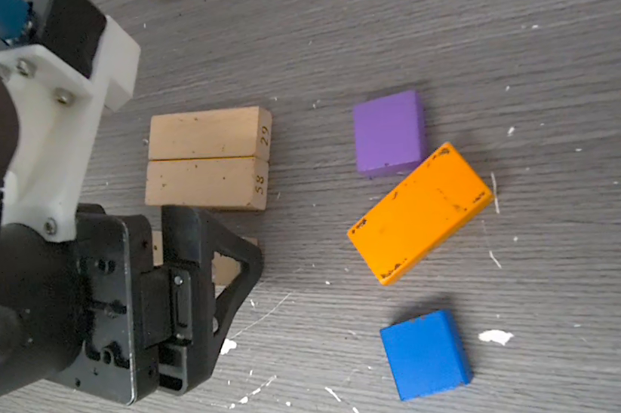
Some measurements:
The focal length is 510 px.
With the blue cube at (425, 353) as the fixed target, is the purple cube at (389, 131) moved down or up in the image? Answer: Down.
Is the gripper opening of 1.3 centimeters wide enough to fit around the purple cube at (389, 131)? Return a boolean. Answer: False
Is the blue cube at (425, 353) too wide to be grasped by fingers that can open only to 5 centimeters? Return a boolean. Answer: False
